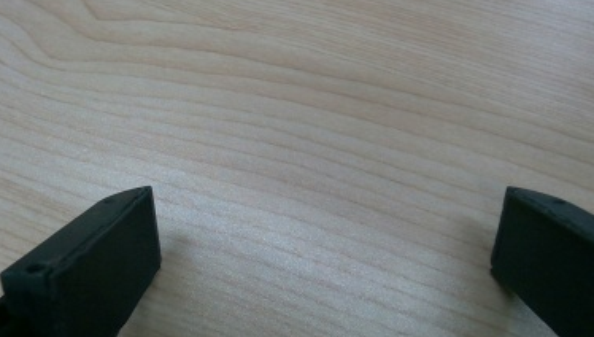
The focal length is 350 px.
Which one is less deep in the scene, the spot at pixel (212, 127) or the spot at pixel (370, 11)?

The spot at pixel (212, 127) is closest.

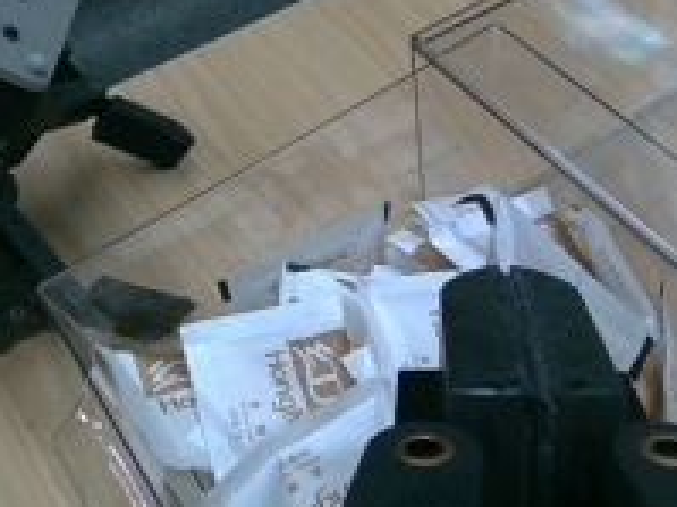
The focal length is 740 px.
Which one is less deep in the scene, the spot at pixel (178, 110) or the spot at pixel (471, 18)?

The spot at pixel (471, 18) is closest.

